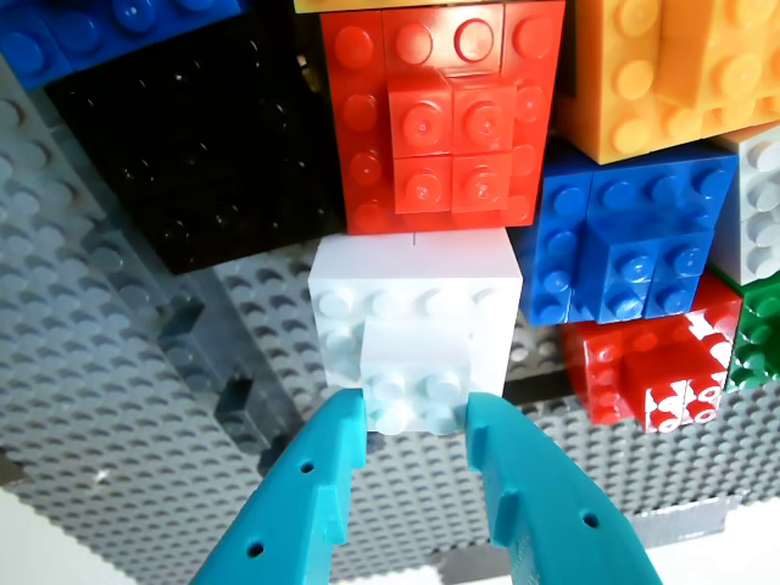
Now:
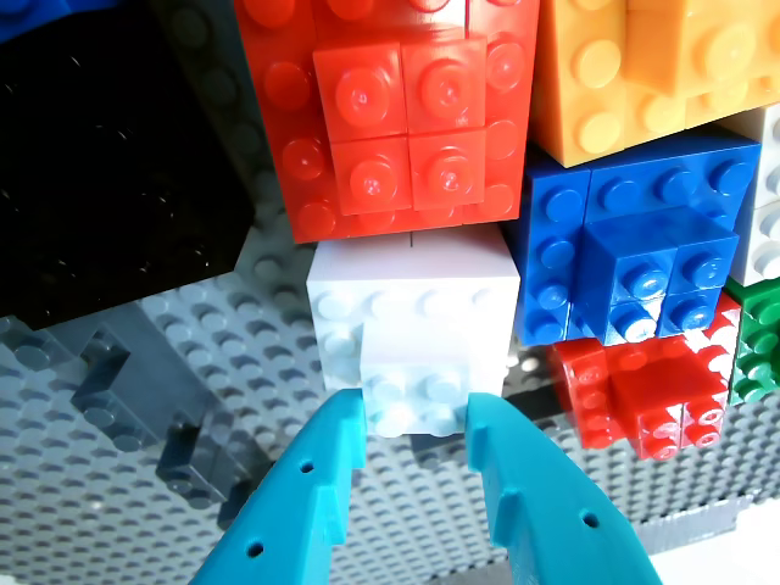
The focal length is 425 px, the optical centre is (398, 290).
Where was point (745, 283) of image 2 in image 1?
[742, 281]
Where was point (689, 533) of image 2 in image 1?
[679, 529]
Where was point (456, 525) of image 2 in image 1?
[461, 500]
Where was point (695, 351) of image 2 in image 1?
[699, 337]
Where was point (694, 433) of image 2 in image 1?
[694, 409]
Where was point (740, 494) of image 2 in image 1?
[730, 492]
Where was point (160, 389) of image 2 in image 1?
[224, 340]
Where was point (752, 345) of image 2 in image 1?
[749, 336]
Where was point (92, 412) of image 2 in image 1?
[174, 352]
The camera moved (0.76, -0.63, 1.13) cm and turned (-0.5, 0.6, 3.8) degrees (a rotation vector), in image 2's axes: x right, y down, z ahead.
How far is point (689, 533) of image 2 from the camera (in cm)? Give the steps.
In image 1: (679, 529)
Lens distortion: small
With the camera's turn undone = (679, 529) rotated by (0.5, -0.6, -3.8) degrees = (686, 504)
Shift in y = 504 - 533 = -29 px
Pixels from centre = 504 - 290 = 214 px
Depth = (focal length · move down - pixels from centre · move ahead) / shift = (425 · (-0.63) - 214 · 1.13) / (-29) = (-267.75 - 241.82) / (-29) = -509.57 / (-29) = 17.6 cm
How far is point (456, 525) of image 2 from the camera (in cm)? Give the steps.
In image 1: (461, 500)
Lens distortion: small
With the camera's turn undone = (461, 500) rotated by (0.5, -0.6, -3.8) degrees = (470, 491)
Shift in y = 491 - 525 = -34 px
Pixels from centre = 491 - 290 = 201 px
Depth = (focal length · move down - pixels from centre · move ahead) / shift = (425 · (-0.63) - 201 · 1.13) / (-34) = (-267.75 - 227.13) / (-34) = -494.88 / (-34) = 14.6 cm
